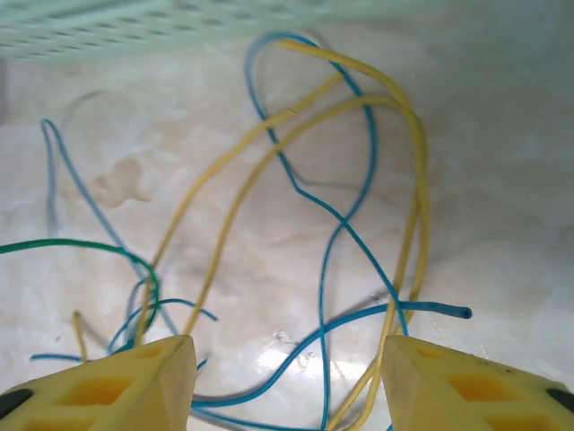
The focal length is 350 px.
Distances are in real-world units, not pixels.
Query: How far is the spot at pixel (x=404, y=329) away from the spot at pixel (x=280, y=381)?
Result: Somewhere around 6.7 cm.
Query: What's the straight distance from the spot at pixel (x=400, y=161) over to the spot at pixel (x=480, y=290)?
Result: approx 5.7 cm
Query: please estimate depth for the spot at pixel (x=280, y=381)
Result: It's about 17.0 cm away.
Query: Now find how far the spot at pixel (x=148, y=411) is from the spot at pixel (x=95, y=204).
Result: About 18.2 cm apart.
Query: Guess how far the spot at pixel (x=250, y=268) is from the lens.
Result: Looks like 17.2 cm.
